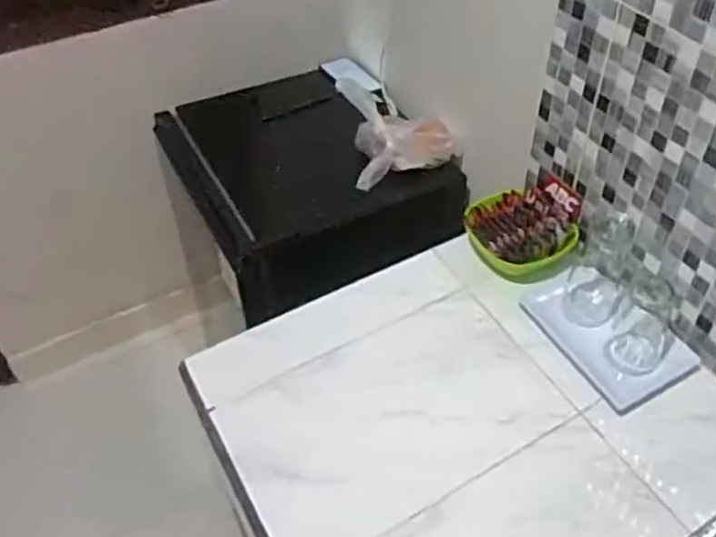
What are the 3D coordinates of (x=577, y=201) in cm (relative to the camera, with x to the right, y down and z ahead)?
(32.5, -9.9, 102.5)

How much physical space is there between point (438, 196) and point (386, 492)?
586mm

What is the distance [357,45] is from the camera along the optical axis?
1.415 metres

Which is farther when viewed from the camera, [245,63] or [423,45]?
[245,63]

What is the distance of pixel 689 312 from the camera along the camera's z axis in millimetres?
909

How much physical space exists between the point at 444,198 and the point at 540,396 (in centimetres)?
46.7

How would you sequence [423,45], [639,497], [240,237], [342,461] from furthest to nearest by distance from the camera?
[423,45] → [240,237] → [342,461] → [639,497]

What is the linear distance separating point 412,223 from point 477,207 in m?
0.228

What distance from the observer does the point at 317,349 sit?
3.173 feet

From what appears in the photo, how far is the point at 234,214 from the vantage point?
3.886 feet

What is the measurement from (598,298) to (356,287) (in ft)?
1.132

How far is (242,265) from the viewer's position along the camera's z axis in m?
1.174

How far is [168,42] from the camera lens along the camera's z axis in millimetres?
1582

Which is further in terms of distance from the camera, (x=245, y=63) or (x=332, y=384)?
(x=245, y=63)

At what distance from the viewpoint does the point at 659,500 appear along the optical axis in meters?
0.781

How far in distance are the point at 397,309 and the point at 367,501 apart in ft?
0.917

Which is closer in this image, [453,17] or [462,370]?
[462,370]

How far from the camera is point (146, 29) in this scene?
5.051 feet

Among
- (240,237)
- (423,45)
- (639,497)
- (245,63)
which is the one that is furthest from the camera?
(245,63)

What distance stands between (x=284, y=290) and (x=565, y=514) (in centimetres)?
58.6

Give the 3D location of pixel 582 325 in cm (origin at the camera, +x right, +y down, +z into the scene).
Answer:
(31.1, 7.8, 96.7)

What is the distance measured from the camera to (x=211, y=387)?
0.928m

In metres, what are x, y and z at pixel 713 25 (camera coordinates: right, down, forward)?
(0.375, -0.257, 0.707)
